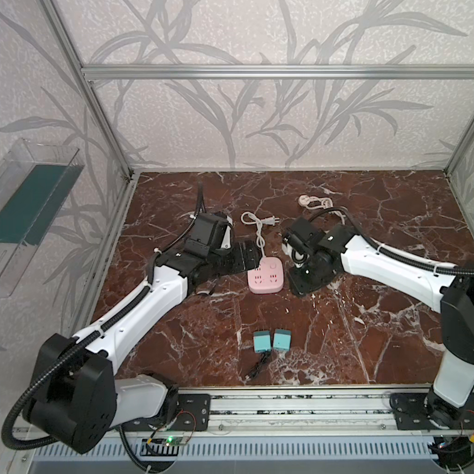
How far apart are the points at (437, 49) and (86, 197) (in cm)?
111.2
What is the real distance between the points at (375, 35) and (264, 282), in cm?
73.4
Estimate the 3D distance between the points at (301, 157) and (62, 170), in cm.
76.6
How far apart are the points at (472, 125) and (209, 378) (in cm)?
108.9
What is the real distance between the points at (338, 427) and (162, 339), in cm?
46.5
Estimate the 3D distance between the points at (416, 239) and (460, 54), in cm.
54.9
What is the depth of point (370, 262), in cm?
56.8
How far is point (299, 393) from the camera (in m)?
0.789
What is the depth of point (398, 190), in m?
1.185
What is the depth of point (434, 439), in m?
0.726
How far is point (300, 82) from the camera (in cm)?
101.8
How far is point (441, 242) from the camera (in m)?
1.055
